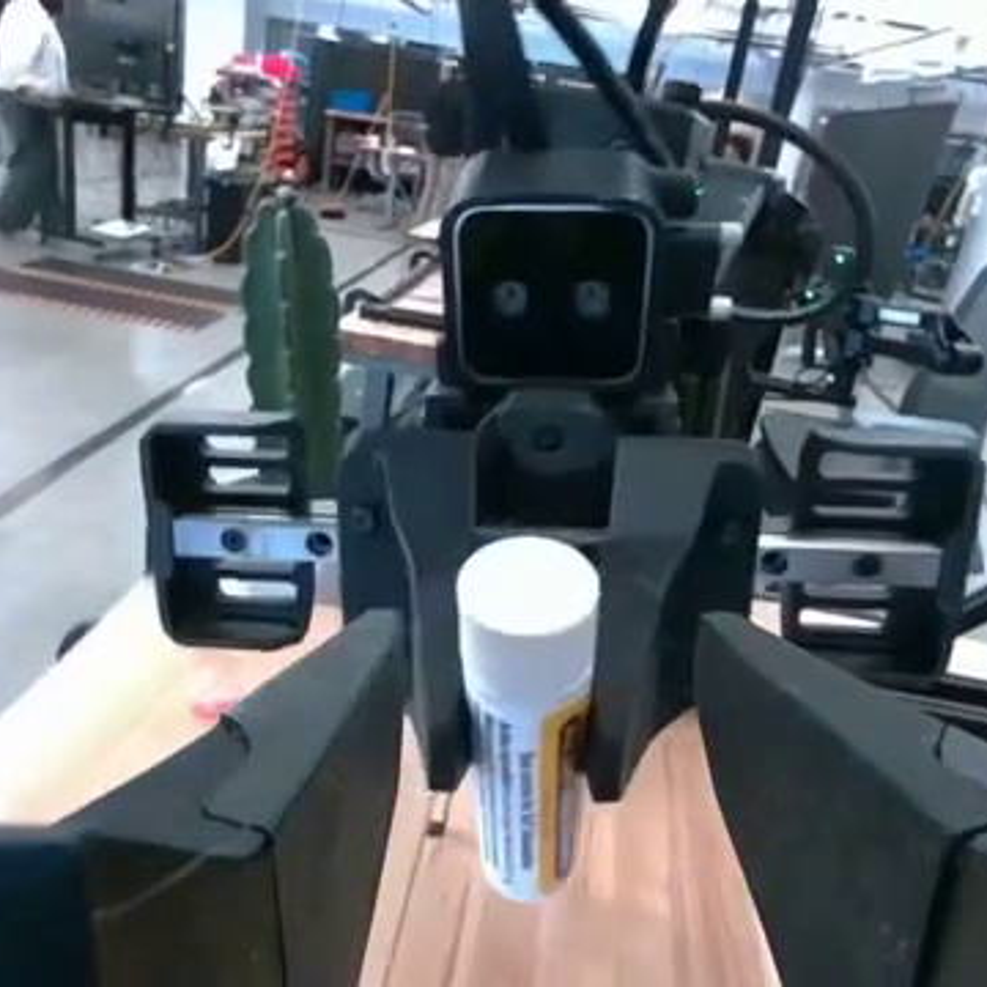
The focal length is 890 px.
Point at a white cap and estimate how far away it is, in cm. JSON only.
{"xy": [525, 579], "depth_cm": 12.6}
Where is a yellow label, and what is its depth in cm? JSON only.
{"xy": [563, 727], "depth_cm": 13.3}
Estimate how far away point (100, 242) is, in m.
5.48
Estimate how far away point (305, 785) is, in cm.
6.4
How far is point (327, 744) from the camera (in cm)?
7.0
